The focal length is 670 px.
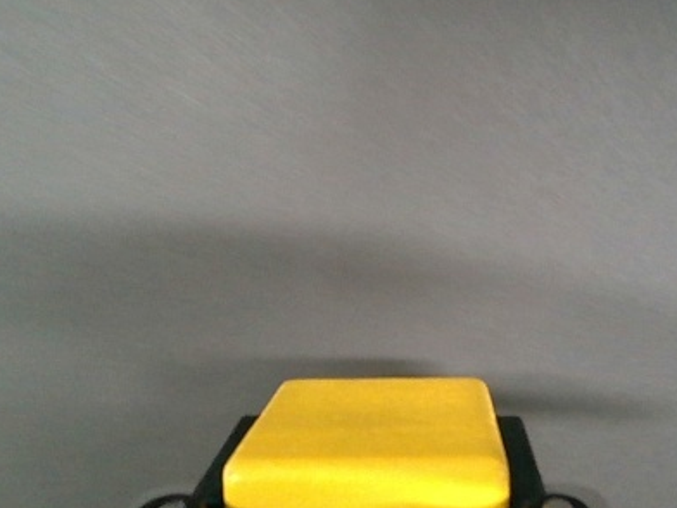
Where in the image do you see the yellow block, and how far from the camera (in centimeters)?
(366, 507), 12.0 centimeters

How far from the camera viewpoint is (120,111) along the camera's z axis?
20.0cm

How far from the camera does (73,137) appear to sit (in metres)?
0.203

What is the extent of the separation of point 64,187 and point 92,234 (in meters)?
0.016

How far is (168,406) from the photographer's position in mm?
212

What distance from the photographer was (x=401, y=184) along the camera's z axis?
19.4 cm

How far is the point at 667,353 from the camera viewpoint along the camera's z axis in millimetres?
193

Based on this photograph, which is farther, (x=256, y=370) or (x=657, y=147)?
(x=256, y=370)

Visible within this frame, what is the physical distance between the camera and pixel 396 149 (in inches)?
7.60

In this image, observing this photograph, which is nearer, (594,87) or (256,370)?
(594,87)

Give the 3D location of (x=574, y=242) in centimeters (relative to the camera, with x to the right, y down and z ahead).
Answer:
(7.0, -0.3, 19.1)

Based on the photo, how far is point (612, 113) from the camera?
18.5cm

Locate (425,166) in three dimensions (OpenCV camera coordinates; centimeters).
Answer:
(2.6, -2.6, 19.3)

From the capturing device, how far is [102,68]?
0.199 meters

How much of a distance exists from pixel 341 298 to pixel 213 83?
0.239ft

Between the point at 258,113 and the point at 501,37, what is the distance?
0.241ft

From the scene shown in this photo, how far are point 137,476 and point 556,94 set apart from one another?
0.172m
